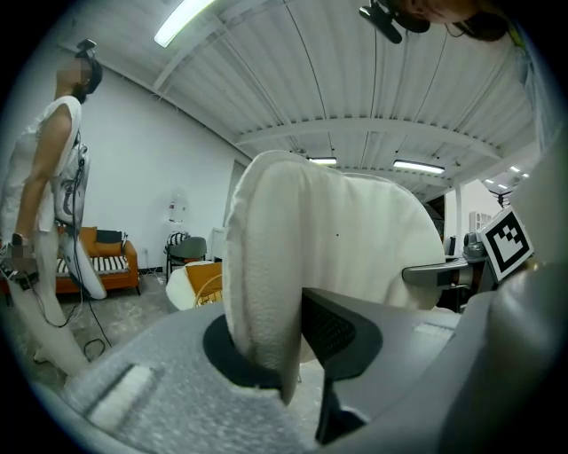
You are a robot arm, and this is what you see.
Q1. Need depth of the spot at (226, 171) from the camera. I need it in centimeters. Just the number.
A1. 263.6

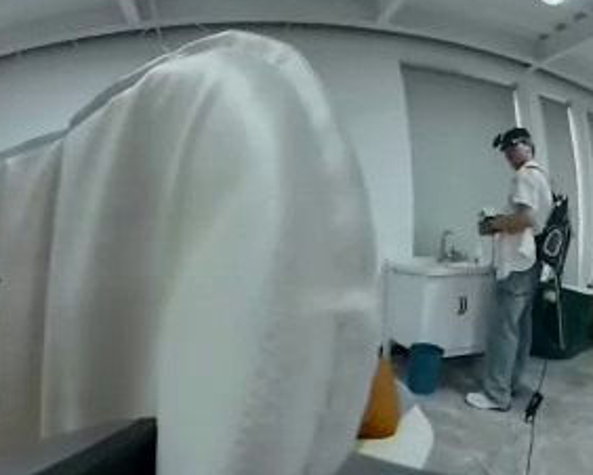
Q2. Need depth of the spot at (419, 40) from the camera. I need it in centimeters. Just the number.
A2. 263.0

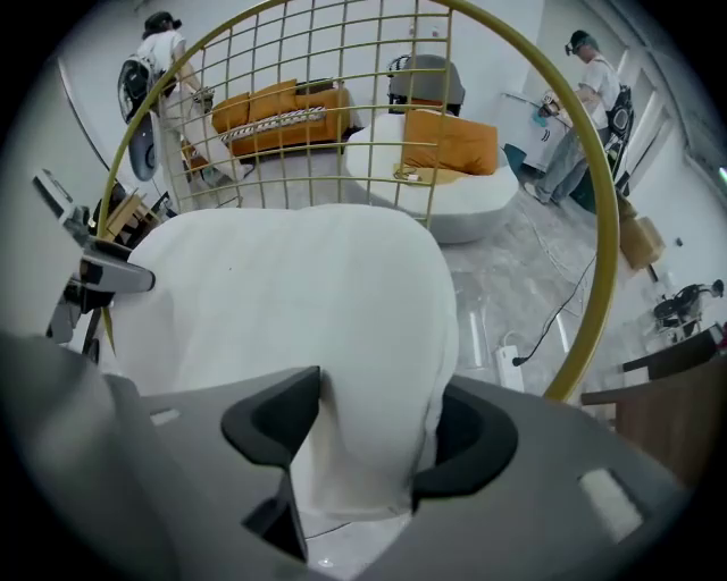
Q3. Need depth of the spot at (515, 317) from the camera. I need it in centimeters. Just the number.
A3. 60.7

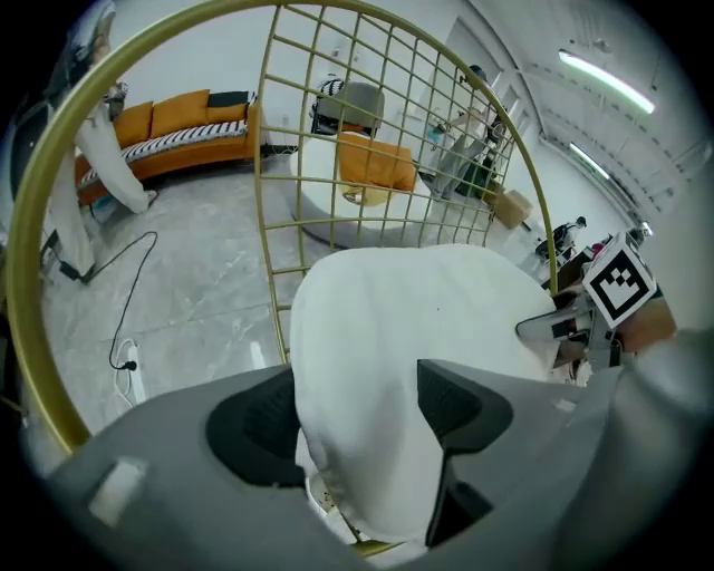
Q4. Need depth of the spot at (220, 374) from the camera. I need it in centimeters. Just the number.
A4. 39.3

